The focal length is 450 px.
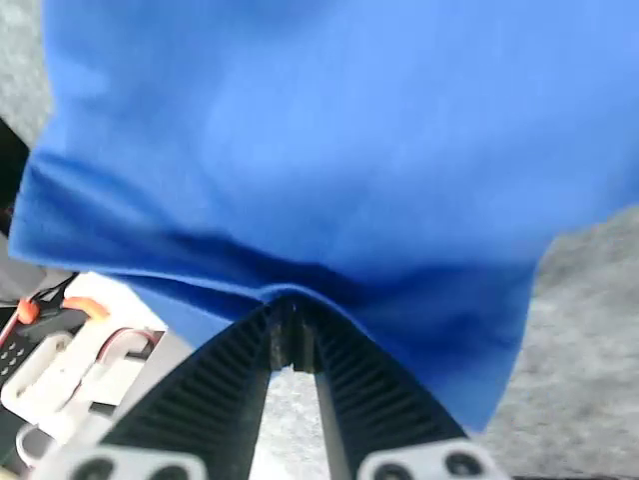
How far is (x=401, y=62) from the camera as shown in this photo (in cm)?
10.4

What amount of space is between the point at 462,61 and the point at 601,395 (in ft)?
0.512

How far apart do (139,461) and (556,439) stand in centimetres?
21.3

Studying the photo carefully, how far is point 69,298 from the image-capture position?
0.228 metres

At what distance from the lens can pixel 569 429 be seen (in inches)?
8.24

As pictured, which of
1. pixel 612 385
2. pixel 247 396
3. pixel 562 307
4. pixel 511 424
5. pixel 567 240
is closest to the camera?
pixel 247 396

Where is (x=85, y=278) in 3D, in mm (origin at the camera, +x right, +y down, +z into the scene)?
(-117, 18, 218)

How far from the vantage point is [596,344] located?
0.540 ft

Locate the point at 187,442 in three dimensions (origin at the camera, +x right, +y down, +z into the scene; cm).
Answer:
(-2.5, 3.6, 8.1)

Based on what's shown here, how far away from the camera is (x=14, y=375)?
0.725ft

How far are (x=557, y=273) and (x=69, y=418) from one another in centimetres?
20.7

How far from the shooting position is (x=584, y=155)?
0.107 m

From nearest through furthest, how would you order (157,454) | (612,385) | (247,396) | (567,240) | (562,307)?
(157,454)
(247,396)
(567,240)
(562,307)
(612,385)

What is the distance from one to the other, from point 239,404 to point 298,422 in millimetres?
232

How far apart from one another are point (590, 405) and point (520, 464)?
0.079 m

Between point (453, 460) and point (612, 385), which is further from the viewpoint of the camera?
point (612, 385)

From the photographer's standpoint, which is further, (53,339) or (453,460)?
(53,339)

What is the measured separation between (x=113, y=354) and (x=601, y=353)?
209mm

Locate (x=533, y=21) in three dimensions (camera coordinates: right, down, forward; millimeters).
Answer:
(44, -47, 98)

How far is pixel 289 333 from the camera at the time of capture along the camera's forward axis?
0.126 metres

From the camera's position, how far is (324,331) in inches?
4.65

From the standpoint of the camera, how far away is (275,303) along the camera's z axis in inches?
5.11

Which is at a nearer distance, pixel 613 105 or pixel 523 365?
pixel 613 105
